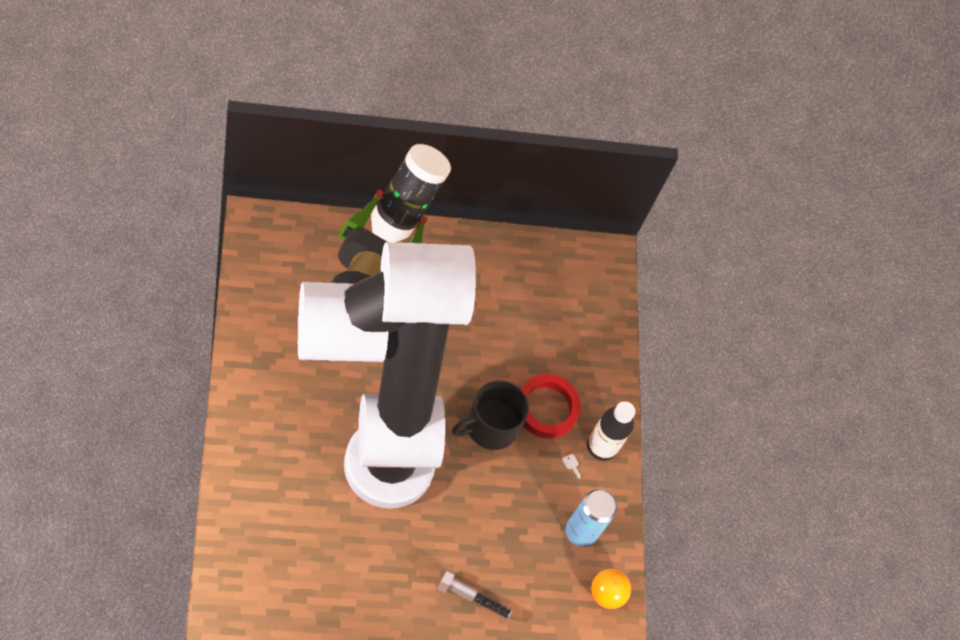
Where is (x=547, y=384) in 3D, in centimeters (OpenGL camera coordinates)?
(11.1, -10.6, -274.6)

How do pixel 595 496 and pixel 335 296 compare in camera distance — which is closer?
pixel 335 296

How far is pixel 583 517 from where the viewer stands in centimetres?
255.2

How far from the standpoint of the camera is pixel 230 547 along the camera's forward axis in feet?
8.38

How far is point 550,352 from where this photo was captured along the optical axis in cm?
278.7

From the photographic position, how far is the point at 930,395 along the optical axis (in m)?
3.88

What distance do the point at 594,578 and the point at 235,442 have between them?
0.60m

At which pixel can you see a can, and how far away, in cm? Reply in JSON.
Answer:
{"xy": [591, 517], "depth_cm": 253.3}

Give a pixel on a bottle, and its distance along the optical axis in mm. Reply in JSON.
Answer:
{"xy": [409, 193], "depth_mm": 2551}

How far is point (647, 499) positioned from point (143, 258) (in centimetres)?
122.4

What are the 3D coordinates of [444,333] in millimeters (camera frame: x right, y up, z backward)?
(-49, -19, -2332)

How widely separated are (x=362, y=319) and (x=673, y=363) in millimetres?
1619

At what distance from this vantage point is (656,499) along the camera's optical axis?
3.65 metres

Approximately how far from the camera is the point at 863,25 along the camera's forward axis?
4.30 m

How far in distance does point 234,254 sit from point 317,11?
1.42 meters

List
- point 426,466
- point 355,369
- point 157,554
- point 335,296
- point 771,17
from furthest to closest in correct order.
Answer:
point 771,17, point 157,554, point 355,369, point 426,466, point 335,296

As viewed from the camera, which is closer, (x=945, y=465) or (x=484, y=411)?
(x=484, y=411)

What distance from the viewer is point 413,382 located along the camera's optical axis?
2.38 metres

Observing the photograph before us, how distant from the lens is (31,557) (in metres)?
3.36
